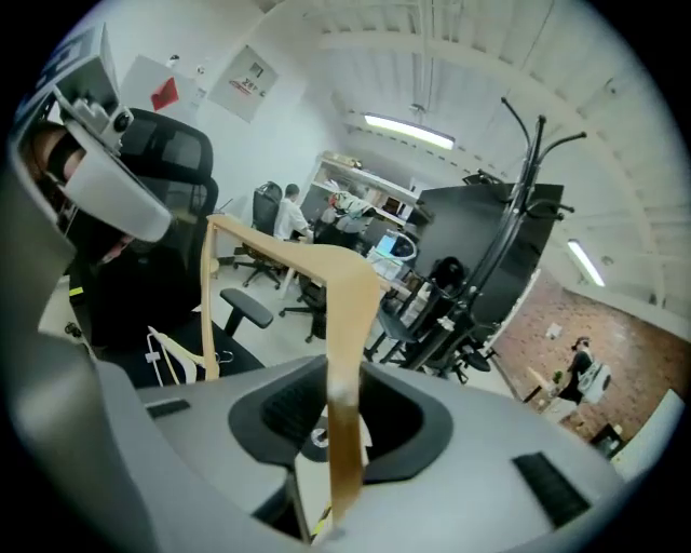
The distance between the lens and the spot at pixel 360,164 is 2335 mm.
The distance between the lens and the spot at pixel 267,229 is 1505 mm.
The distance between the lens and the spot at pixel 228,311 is 1245 mm.
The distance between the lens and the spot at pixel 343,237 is 1194 mm.
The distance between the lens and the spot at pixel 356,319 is 116 mm.
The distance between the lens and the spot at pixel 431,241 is 1039 mm.
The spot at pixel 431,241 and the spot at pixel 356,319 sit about 1131 mm from each other.
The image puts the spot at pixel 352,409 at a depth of 93 mm.
